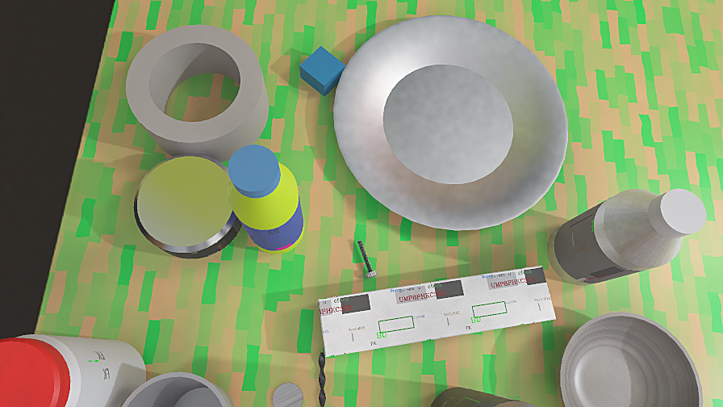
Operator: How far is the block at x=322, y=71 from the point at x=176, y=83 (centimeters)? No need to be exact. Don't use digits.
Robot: fourteen centimetres
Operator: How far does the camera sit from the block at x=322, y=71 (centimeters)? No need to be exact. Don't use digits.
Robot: forty-six centimetres
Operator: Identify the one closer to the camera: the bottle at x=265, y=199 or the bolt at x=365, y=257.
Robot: the bottle
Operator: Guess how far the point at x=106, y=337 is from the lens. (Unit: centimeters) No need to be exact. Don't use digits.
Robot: thirty-nine centimetres
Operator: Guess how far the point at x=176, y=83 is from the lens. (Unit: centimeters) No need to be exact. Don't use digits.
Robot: forty-six centimetres
